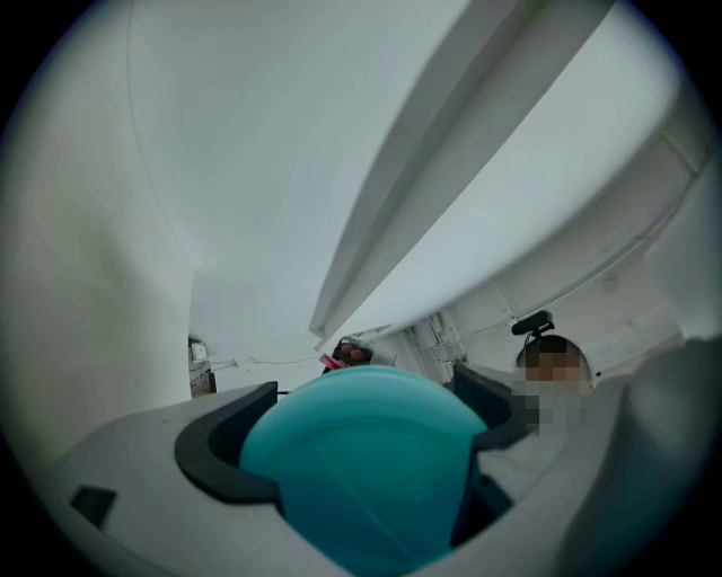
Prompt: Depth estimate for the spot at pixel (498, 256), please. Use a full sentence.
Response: In this image, the depth of the spot at pixel (498, 256) is roughly 91.3cm.

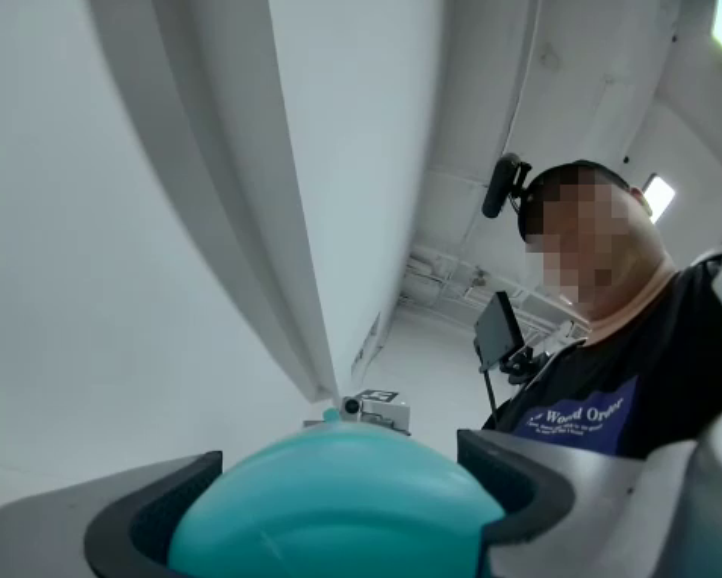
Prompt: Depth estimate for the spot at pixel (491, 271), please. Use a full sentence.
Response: In this image, the depth of the spot at pixel (491, 271) is roughly 229.2cm.

